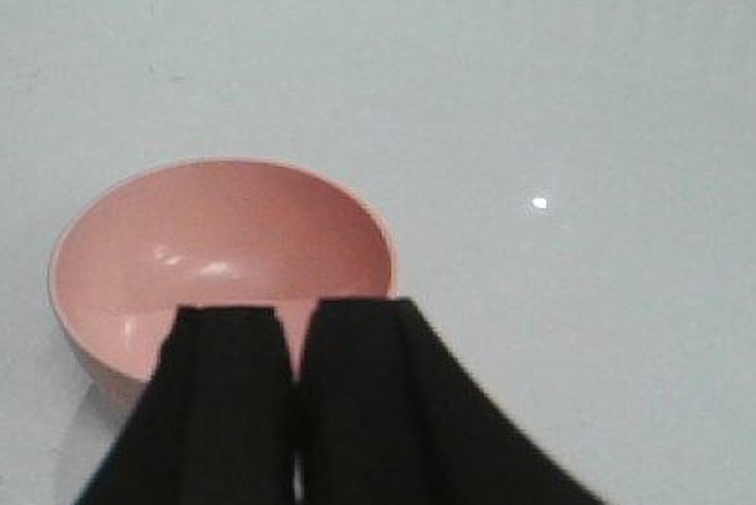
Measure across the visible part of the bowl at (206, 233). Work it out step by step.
Real size ≈ 13.2 cm
Edges: (54, 305), (384, 230)
Apparent size = √((384 - 54)² + (305 - 230)²) = 338 px
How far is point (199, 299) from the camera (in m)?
0.401
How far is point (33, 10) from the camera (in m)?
0.665
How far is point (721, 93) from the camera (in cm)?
58.0
